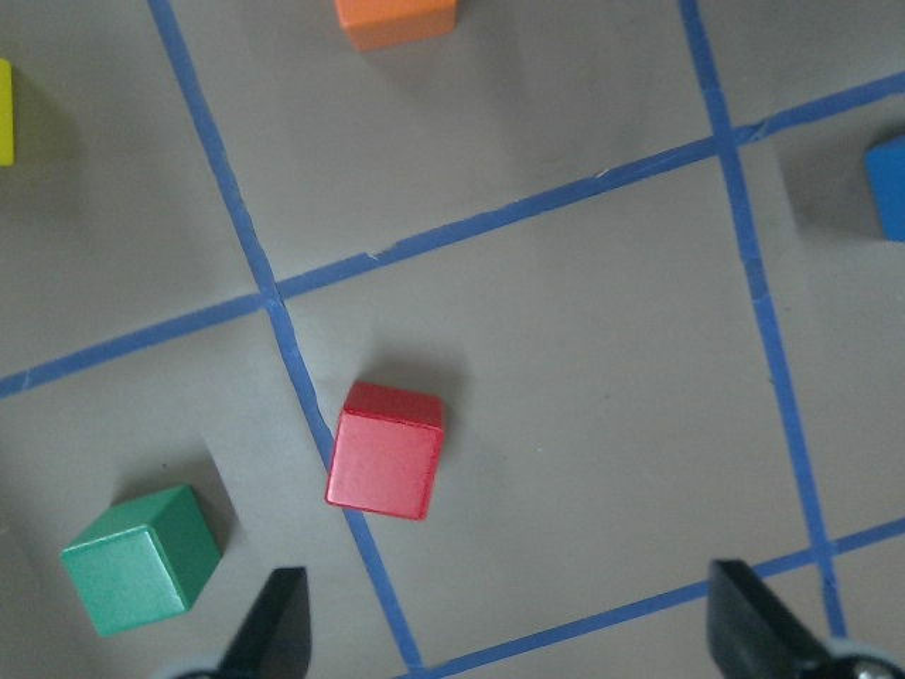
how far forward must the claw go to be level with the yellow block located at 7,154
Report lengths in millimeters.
170 millimeters
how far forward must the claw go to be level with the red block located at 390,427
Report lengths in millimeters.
145 millimeters
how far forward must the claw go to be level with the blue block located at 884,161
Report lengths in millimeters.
176 millimeters
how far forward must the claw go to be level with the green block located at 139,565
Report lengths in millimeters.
145 millimeters
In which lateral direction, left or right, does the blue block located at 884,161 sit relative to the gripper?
right
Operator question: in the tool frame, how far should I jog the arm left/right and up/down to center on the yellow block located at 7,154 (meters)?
left by 0.229 meters / up by 0.129 meters
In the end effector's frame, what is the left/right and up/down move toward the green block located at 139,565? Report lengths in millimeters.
left by 163 millimeters / down by 66 millimeters
